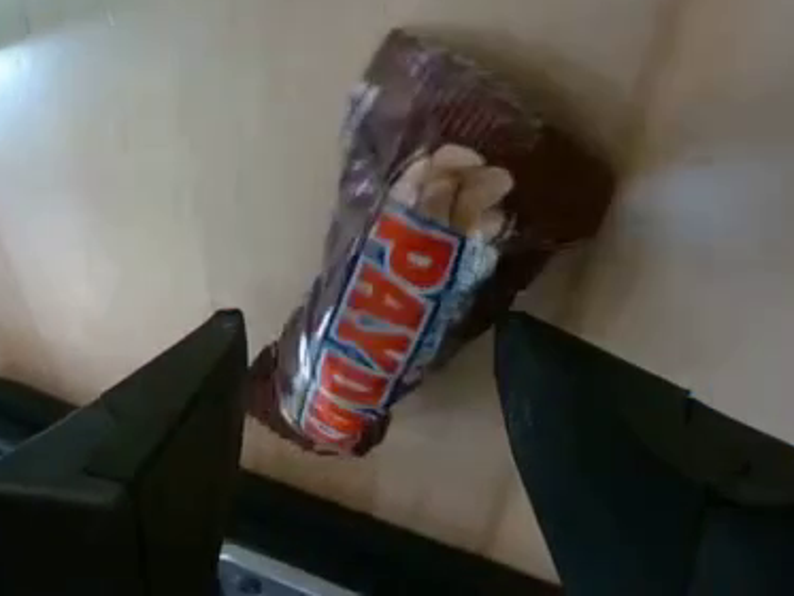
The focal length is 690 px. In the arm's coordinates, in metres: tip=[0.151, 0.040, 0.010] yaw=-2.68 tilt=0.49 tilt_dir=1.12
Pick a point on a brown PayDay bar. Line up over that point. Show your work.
Brown PayDay bar: pixel (422, 290)
Going straight down, the gripper lands at: (374, 339)
Gap right in the picture ≈ 0.006 m
Gap up in the picture ≈ 0.012 m
Picture right, in the arm's axes = (cos(yaw), sin(yaw)) = (cos(-2.68), sin(-2.68)) = (-0.895, -0.445)
Picture up, in the arm's axes = (-sin(yaw), cos(yaw)) = (0.445, -0.895)
Move = gap right * picture right + gap up * picture up = 0.006 * (-0.895, -0.445) + 0.012 * (0.445, -0.895) = (0.000, -0.013) m
New position = tip + move = (0.151, 0.040) + (0.000, -0.013) = (0.151, 0.027) m
Distance to move = sqrt(0.000^2 + (-0.013)^2) = 0.013 m
Already lined up (within 0.02 m)? 0.013 < 0.02, so yes
